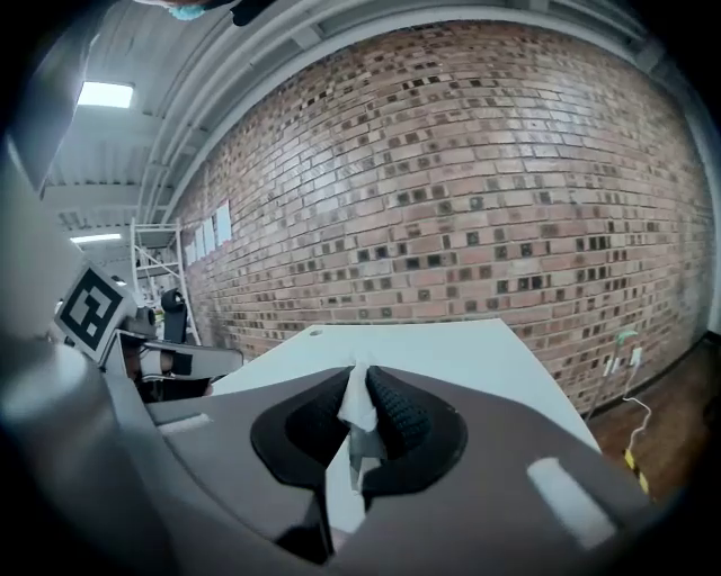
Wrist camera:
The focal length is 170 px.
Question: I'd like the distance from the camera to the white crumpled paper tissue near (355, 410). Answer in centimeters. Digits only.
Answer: 8.0

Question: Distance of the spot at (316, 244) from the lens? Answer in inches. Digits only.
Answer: 29.4

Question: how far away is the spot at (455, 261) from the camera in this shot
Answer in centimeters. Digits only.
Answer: 55.2

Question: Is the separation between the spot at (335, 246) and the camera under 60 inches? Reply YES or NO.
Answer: YES

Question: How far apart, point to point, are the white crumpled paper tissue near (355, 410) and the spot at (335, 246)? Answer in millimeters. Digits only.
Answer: 682

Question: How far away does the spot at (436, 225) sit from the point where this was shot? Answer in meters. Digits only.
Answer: 0.556

